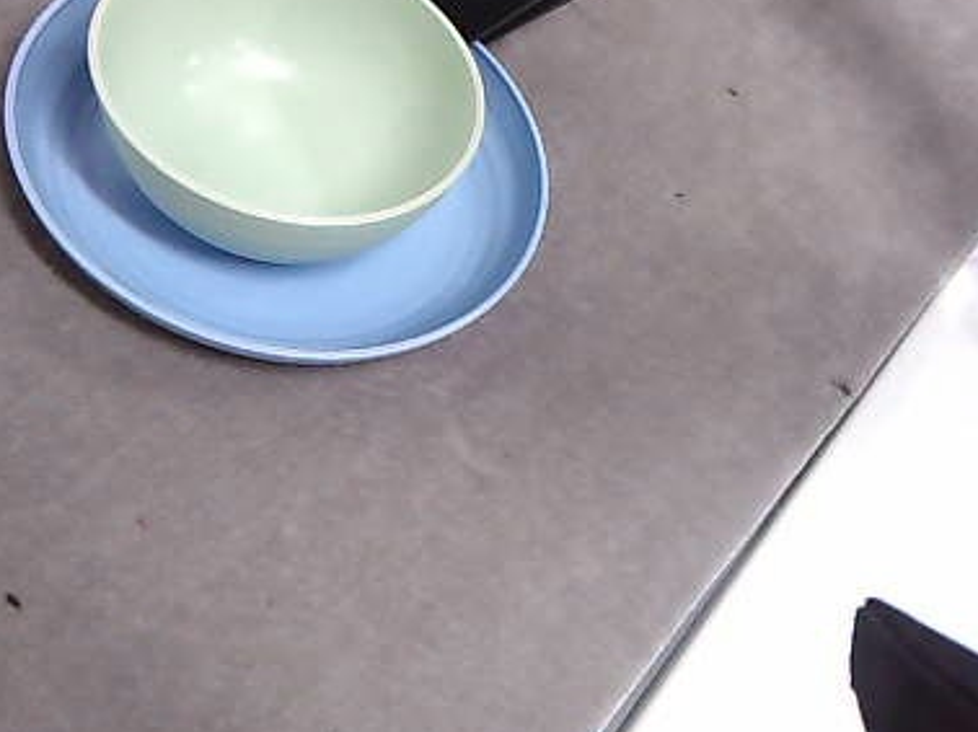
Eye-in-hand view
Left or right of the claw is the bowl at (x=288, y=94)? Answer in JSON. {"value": "left"}
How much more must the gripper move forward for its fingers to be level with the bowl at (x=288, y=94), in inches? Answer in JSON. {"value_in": 14.7}
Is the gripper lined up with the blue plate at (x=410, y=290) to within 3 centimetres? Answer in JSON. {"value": false}
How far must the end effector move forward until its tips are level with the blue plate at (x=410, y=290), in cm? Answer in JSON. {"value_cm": 30.6}
